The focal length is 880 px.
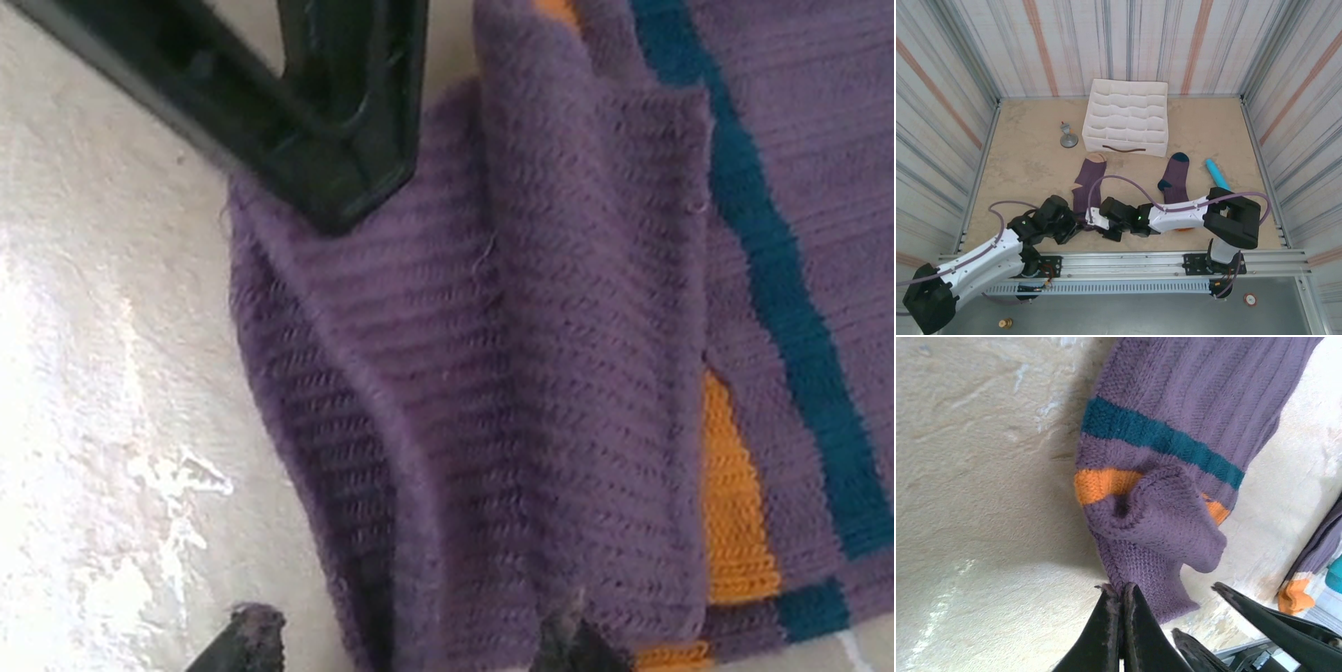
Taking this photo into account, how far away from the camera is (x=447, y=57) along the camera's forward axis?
5.56 inches

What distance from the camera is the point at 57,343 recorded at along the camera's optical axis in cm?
12.4

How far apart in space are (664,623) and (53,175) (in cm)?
10.7

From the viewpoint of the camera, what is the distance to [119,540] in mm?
119

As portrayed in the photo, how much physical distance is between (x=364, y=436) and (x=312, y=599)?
1.06 inches

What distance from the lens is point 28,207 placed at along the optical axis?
0.129m

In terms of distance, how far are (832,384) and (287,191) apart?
79 mm

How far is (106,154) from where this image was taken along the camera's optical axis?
0.432 feet

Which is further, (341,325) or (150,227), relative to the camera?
(150,227)

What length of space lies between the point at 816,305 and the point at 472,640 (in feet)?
0.220

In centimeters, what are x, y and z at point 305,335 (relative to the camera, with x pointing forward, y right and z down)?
(11.0, -1.8, 0.0)

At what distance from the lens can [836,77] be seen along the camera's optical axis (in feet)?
0.444

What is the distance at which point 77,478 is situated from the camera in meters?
0.120

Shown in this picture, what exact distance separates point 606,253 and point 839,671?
6.9 centimetres

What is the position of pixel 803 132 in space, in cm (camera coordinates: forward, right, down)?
(13.3, 5.3, -3.0)

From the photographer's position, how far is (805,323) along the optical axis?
0.413 feet

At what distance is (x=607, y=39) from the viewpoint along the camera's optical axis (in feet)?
0.425

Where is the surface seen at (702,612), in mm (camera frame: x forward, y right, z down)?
(112, 32, 35)

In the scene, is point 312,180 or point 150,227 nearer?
point 312,180

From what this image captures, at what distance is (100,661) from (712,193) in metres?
0.107
